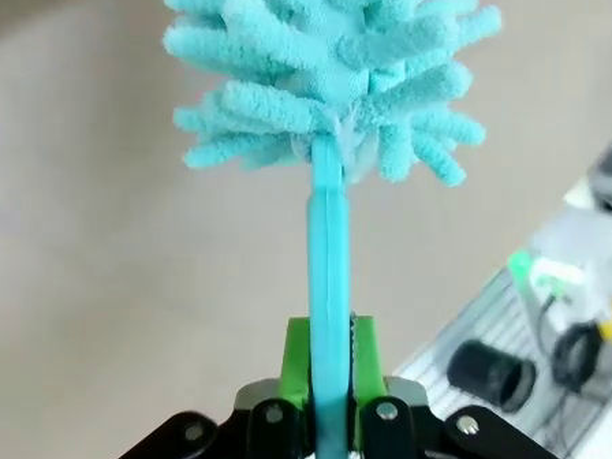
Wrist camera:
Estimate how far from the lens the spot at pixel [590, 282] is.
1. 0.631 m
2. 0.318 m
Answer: 1. 0.631 m
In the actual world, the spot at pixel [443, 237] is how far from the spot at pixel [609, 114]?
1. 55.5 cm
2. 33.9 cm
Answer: 2. 33.9 cm
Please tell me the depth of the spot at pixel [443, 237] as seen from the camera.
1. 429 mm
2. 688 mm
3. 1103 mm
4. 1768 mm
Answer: 1. 429 mm
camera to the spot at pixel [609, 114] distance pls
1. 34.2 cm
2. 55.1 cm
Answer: 2. 55.1 cm
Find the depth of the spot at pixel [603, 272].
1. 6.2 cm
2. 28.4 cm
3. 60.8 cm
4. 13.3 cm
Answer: 3. 60.8 cm
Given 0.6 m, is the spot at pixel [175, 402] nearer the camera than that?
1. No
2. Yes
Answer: 2. Yes
